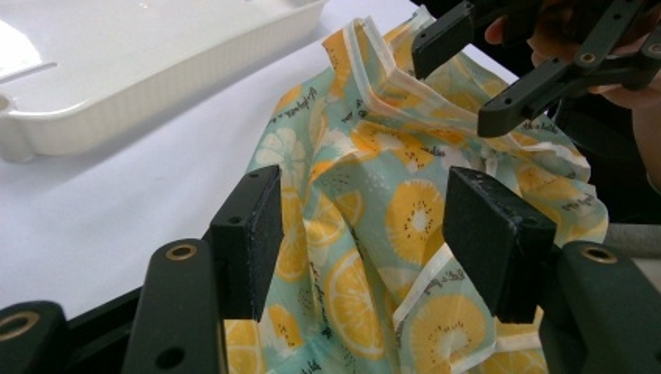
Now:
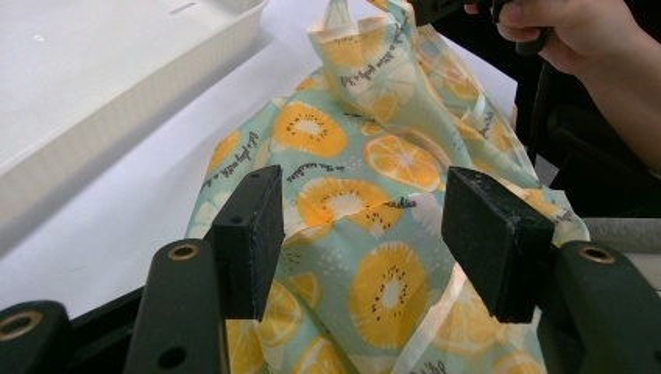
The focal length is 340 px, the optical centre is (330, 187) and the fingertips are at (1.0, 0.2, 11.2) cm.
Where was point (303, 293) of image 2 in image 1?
[347, 211]
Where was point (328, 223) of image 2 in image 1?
[375, 151]
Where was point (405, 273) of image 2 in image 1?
[431, 209]
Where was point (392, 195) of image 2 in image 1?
[426, 143]
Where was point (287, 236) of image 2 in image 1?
[341, 156]
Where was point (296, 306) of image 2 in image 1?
[341, 219]
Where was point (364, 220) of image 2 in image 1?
[403, 156]
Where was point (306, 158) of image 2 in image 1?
[357, 107]
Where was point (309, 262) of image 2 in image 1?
[357, 180]
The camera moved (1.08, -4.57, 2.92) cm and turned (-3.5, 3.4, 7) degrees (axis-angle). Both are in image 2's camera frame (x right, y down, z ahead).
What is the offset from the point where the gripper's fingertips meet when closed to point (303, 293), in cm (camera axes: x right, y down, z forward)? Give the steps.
In image 1: (347, 211)
Lens distortion: small
With the camera's turn undone = (347, 211) rotated by (3.5, -3.4, -7) degrees = (328, 189)
Disparity in y = 189 - 293 = -104 px
Pixels from centre = 189 - 187 = 2 px
Depth = (focal length * move down - pixels from centre * move ahead) / disparity = (340 * (-4.57) - 2 * 2.92) / (-104) = (-1553.8 - 5.84) / (-104) = -1559.64 / (-104) = 15.0 cm
Right of the camera = (x - centre x) * depth / focal length = (303 - 330) * 15.0 / 340 = -1.2 cm
Down from the camera = (y - centre y) * depth / focal length = (293 - 187) * 15.0 / 340 = 4.7 cm
Offset = (right, down, depth) - fingertips = (-1.2, 4.7, 15.0) - (1.0, 0.2, 11.2) = (-2.2, 4.5, 3.8) cm
Between the fingers? no
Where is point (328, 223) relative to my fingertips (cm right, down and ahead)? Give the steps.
In image 1: (375, 151)
Lens distortion: small
With the camera's turn undone = (375, 151) rotated by (3.5, -3.4, -7) degrees = (349, 126)
Disparity in y = 126 - 223 = -97 px
Pixels from centre = 126 - 187 = -61 px
Depth = (focal length * move down - pixels from centre * move ahead) / disparity = (340 * (-4.57) - (-61) * 2.92) / (-97) = (-1553.8 - (-178.12)) / (-97) = -1375.68 / (-97) = 14.2 cm
Right of the camera = (x - centre x) * depth / focal length = (328 - 330) * 14.2 / 340 = -0.1 cm
Down from the camera = (y - centre y) * depth / focal length = (223 - 187) * 14.2 / 340 = 1.5 cm
Offset = (right, down, depth) - fingertips = (-0.1, 1.5, 14.2) - (1.0, 0.2, 11.2) = (-1.1, 1.3, 3.0) cm
Between the fingers? no
